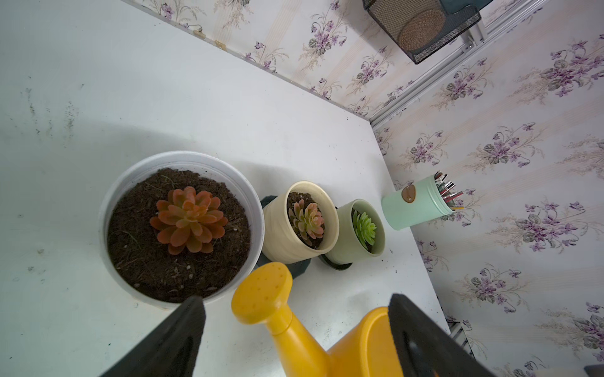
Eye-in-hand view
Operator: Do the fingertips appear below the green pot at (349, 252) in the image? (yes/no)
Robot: Yes.
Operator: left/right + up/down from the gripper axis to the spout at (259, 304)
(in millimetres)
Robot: To center the spout at (259, 304) on the tool axis, the gripper moves 24 millimetres left and 30 millimetres down.
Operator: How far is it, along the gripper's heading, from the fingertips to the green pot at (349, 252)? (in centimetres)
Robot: To be level with the green pot at (349, 252), the gripper must still advance 21.9 centimetres.
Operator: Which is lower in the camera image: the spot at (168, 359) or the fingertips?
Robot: In the camera image, the spot at (168, 359) appears lower than the fingertips.
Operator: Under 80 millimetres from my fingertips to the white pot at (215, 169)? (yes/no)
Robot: No.
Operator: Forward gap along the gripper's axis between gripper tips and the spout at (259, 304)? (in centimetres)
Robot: The axial distance from the jaws to the spout at (259, 304) is 2.2 centimetres.
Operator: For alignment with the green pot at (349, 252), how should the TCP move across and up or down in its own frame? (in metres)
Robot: In the tool frame, pointing the fingers straight at the green pot at (349, 252) calls for a shift of 0.089 metres right and 0.176 metres down.
